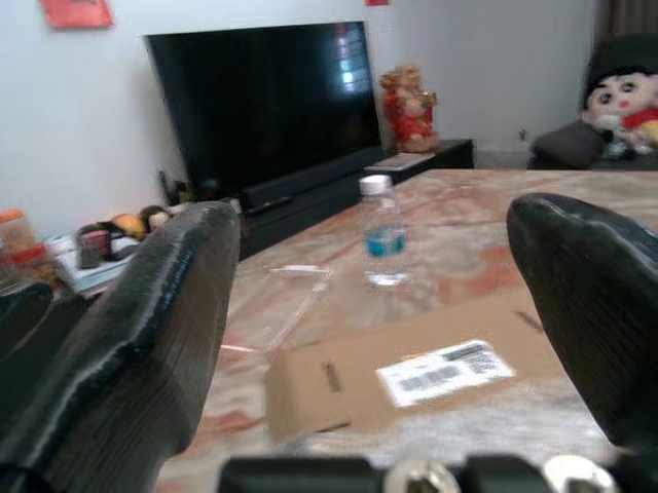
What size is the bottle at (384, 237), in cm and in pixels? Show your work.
Real size ≈ 13.7 cm
Endpoints: (379, 174), (388, 285)
Size in the image = √((388 - 379)² + (285 - 174)²) = 111 px
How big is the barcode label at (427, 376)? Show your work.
Real size ≈ 9.8 cm
Endpoints: (387, 388), (497, 356)
Size in the image = √((497 - 387)² + (388 - 356)²) = 115 px
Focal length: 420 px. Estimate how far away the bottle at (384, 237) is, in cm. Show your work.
Distance = focal length · real size / size in the image = 420 · 13.7 / 111 = 51.8 cm
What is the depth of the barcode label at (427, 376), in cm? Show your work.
Distance = focal length · real size / size in the image = 420 · 9.8 / 115 = 35.8 cm
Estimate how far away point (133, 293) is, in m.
0.061
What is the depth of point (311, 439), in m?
0.298
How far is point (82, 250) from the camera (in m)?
1.141
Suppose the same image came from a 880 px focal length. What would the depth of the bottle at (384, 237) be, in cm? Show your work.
Distance = focal length · real size / size in the image = 880 · 13.7 / 111 = 108.6 cm
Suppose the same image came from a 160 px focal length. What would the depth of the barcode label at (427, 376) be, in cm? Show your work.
Distance = focal length · real size / size in the image = 160 · 9.8 / 115 = 13.6 cm
